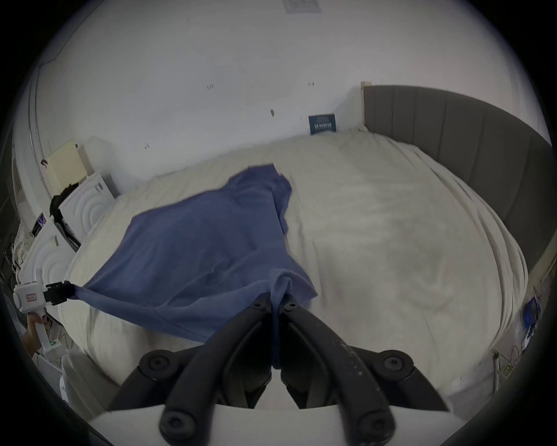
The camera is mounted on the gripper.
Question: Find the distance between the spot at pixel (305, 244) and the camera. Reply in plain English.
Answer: The camera is 11.5 inches from the spot at pixel (305, 244).

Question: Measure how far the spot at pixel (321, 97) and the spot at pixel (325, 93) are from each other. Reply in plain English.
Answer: roughly 1.5 inches

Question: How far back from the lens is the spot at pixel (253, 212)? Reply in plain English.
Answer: Roughly 14.5 inches from the viewpoint.

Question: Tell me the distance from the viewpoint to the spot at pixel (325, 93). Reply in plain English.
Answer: I'd say 31.3 inches.

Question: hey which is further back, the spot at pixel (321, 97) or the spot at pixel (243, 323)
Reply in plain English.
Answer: Looks like the spot at pixel (321, 97).

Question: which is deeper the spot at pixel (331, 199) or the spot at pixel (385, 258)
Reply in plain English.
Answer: The spot at pixel (331, 199) is deeper.

